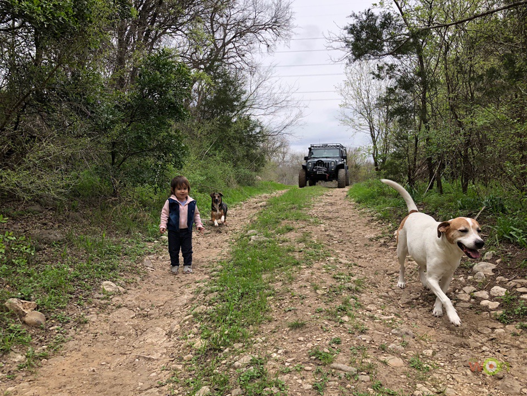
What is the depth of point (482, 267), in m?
3.65
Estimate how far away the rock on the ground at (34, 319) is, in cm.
307.0
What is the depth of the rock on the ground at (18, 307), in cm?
311.1
